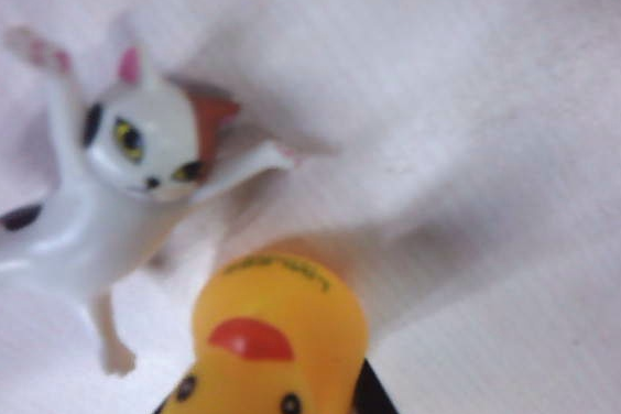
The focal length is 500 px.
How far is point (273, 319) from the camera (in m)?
0.077
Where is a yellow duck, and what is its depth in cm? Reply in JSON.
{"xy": [269, 350], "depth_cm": 7.1}
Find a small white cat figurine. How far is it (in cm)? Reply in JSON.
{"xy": [121, 185], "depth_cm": 7.2}
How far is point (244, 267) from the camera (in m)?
0.088
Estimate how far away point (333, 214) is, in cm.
9.5
